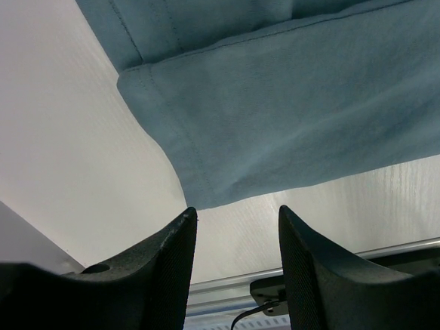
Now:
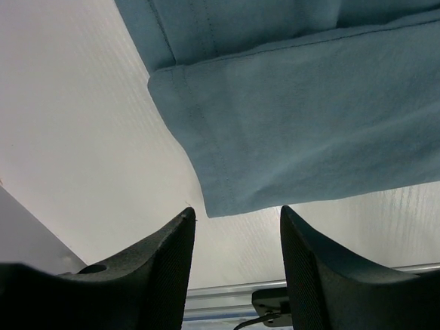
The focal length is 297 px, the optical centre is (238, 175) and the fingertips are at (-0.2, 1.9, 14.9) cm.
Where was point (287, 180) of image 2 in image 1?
[262, 170]
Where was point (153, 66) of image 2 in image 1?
[121, 66]
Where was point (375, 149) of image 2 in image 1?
[343, 135]
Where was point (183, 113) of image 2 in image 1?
[154, 110]
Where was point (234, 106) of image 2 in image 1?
[202, 100]
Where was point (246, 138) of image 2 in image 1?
[218, 131]
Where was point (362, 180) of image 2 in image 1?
[334, 166]
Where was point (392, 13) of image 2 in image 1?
[343, 3]
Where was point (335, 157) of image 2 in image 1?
[305, 145]
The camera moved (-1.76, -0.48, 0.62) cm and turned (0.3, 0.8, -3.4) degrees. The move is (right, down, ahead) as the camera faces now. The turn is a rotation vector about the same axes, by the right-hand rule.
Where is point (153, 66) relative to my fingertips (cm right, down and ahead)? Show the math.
Match in image 1: (121, 66)
Lens distortion: small
With the camera's turn undone = (121, 66) rotated by (-0.3, -0.8, 3.4) degrees = (123, 60)
Disparity in x = 123 − 153 = -30 px
Pixels from centre = 123 − 238 = -115 px
Depth = (focal length × move right − pixels from centre × move ahead) ÷ disparity = (297 × (-1.76) − (-115) × 0.62) ÷ (-30) = (-522.72 − (-71.3)) ÷ (-30) = -451.42 ÷ (-30) = 15.0 cm
Right of the camera = (x − centre x) × depth ÷ focal length = (153 − 238) × 15.0 ÷ 297 = -4.3 cm
Down from the camera = (y − centre y) × depth ÷ focal length = (66 − 175) × 15.0 ÷ 297 = -5.5 cm
From the fingertips = (right, down, depth) − fingertips = (-4.3, -5.5, 15.0) − (-0.2, 1.9, 14.9) = (-4.1, -7.4, 0.1) cm
Between the fingers? no
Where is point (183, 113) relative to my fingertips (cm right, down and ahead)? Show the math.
Match in image 1: (154, 110)
Lens distortion: small
With the camera's turn undone = (154, 110) rotated by (-0.3, -0.8, 3.4) degrees = (154, 106)
Disparity in x = 154 − 183 = -29 px
Pixels from centre = 154 − 238 = -84 px
Depth = (focal length × move right − pixels from centre × move ahead) ÷ disparity = (297 × (-1.76) − (-84) × 0.62) ÷ (-29) = (-522.72 − (-52.08)) ÷ (-29) = -470.64 ÷ (-29) = 16.2 cm
Right of the camera = (x − centre x) × depth ÷ focal length = (183 − 238) × 16.2 ÷ 297 = -3.0 cm
Down from the camera = (y − centre y) × depth ÷ focal length = (113 − 175) × 16.2 ÷ 297 = -3.4 cm
From the fingertips = (right, down, depth) − fingertips = (-3.0, -3.4, 16.2) − (-0.2, 1.9, 14.9) = (-2.8, -5.3, 1.3) cm
Between the fingers? no
